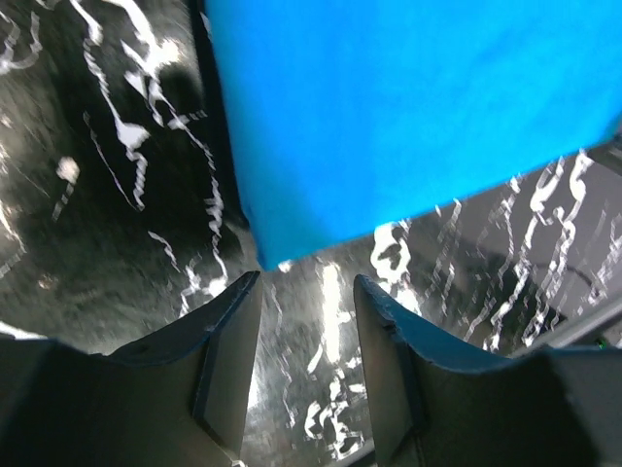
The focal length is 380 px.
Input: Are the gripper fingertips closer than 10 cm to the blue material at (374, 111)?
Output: yes
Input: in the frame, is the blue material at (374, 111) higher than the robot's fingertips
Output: yes
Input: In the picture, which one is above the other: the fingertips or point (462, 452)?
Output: the fingertips
